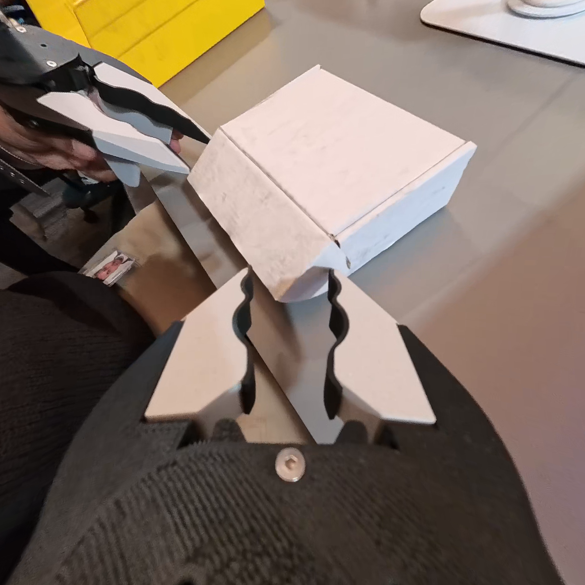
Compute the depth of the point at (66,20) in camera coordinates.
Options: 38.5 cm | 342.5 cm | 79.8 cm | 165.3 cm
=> 38.5 cm
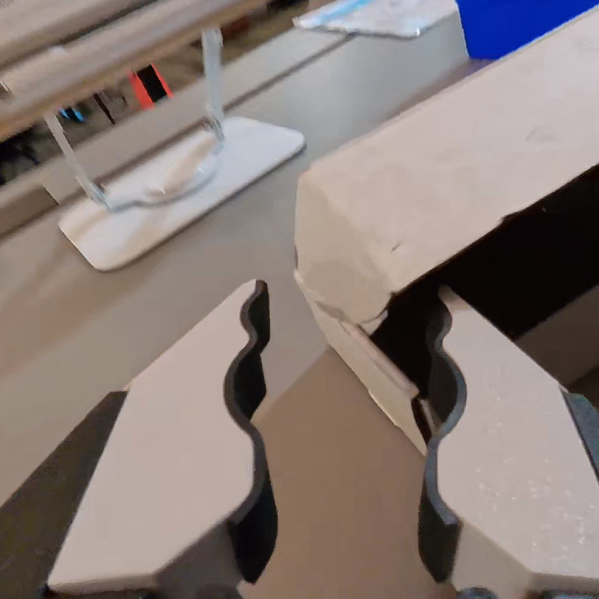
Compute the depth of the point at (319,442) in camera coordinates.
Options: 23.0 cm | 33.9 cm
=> 23.0 cm
